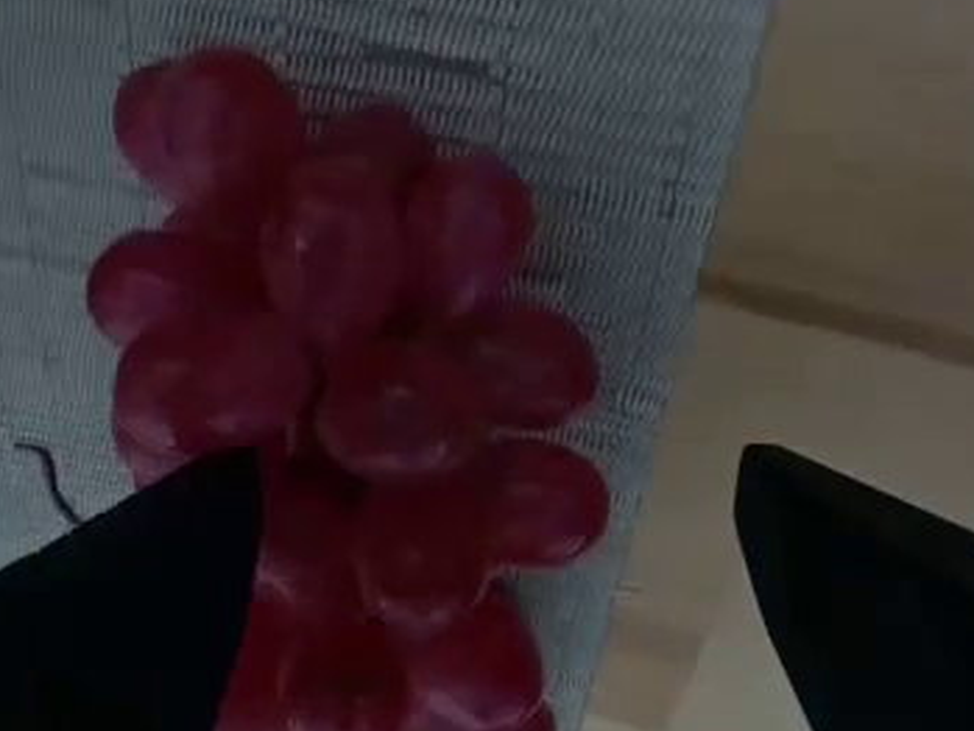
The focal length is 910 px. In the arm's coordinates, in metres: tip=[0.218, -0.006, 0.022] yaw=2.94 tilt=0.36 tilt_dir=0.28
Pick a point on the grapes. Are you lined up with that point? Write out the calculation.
Grapes: pixel (353, 456)
Spot straight below the gripper: (529, 467)
Offset right in the image ≈ -0.018 m
Offset up in the image ≈ 0.005 m
Image right, in the arm's axes = (cos(yaw), sin(yaw)) = (cos(2.94), sin(2.94)) = (-0.980, 0.200)
Image up, in the arm's axes = (-sin(yaw), cos(yaw)) = (-0.200, -0.980)
Move = offset right · image right + offset up · image up = -0.018 · (-0.980, 0.200) + 0.005 · (-0.200, -0.980) = (0.017, -0.009) m
Goal = tip + move = (0.218, -0.006) + (0.017, -0.009) = (0.235, -0.015) m
Distance to move = √(0.017² + (-0.009)²) = 0.019 m
Lined up (within 0.02 m)? 0.019 < 0.02, so yes
